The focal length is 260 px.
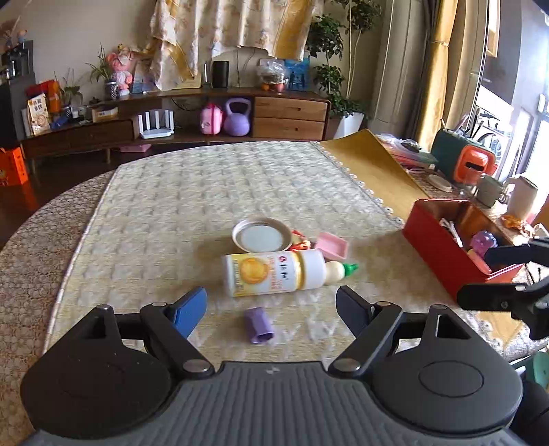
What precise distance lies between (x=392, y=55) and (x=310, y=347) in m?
1.956

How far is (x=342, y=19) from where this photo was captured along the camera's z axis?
134.3cm

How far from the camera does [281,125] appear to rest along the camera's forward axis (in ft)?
5.444

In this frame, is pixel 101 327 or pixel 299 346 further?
pixel 299 346

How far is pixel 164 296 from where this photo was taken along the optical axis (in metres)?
0.264

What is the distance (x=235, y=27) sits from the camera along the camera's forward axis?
135.4 cm

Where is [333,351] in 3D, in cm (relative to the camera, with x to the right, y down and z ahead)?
(6.0, 12.2, 22.8)

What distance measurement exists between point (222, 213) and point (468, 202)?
1.567 ft

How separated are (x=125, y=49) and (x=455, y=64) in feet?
7.764

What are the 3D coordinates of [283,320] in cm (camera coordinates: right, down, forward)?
(1.3, 9.6, 25.7)

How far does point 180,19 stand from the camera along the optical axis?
49.42 inches

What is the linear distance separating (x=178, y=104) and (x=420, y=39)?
1903 mm

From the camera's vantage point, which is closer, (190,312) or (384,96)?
(190,312)

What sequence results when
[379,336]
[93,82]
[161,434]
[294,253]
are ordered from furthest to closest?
[93,82] → [294,253] → [379,336] → [161,434]

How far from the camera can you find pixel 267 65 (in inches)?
59.95

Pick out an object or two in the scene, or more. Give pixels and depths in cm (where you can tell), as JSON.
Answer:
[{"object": "round metal lid", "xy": [262, 236], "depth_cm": 33.4}, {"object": "pink ridged box", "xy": [331, 245], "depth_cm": 35.1}, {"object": "red packet", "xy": [301, 242], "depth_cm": 33.6}, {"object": "white jug", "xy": [521, 202]}]

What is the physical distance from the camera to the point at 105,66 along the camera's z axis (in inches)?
53.51

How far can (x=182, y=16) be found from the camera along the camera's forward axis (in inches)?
49.14
